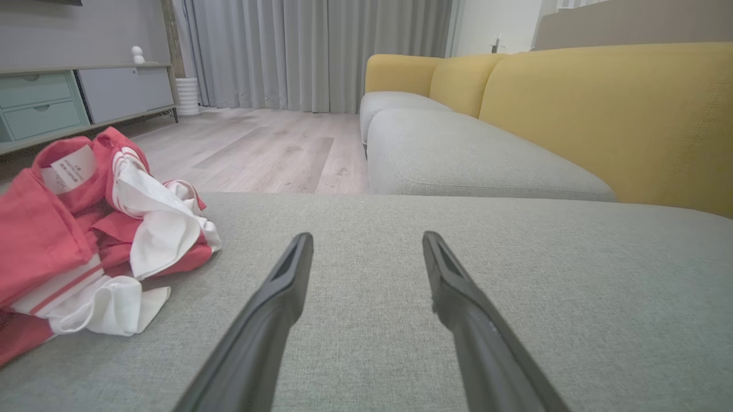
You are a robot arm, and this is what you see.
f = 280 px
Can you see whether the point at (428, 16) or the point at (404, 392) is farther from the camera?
the point at (428, 16)
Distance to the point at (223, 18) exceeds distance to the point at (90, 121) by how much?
4.6 ft
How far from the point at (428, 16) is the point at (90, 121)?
10.8 ft
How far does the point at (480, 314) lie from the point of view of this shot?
0.2 ft
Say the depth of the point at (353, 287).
0.8 ft
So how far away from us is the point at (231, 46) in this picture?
10.5 ft
